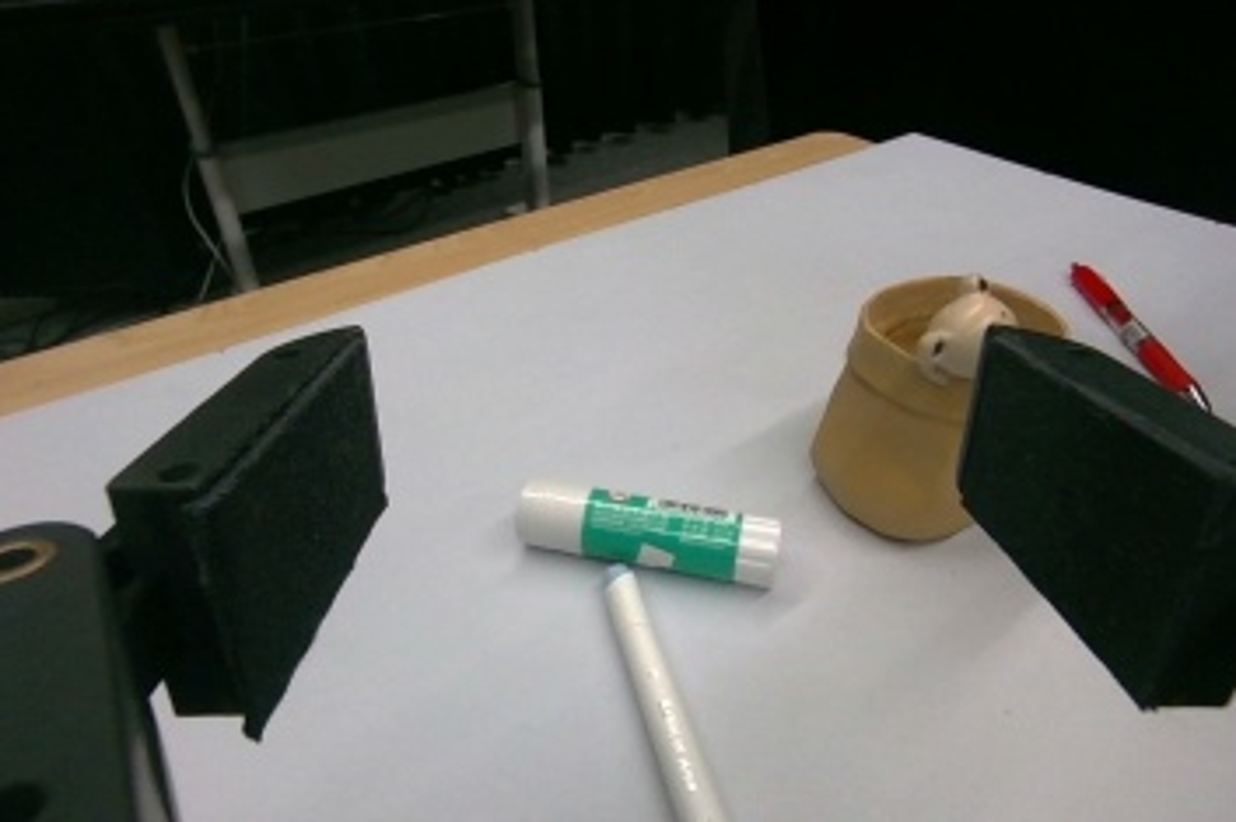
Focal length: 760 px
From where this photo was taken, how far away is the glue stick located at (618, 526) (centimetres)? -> It's about 28 cm away.
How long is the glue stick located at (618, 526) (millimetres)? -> About 94 mm, I think.
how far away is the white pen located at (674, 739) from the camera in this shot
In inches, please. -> 9 in.
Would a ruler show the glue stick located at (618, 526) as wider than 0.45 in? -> yes
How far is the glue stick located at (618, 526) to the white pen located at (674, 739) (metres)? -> They're about 0.08 m apart.
